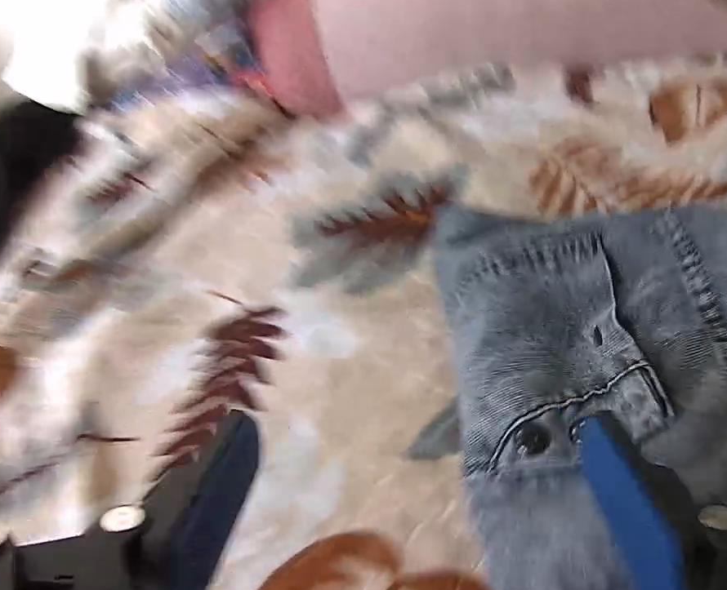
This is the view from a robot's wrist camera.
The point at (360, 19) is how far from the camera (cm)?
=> 51.1 centimetres
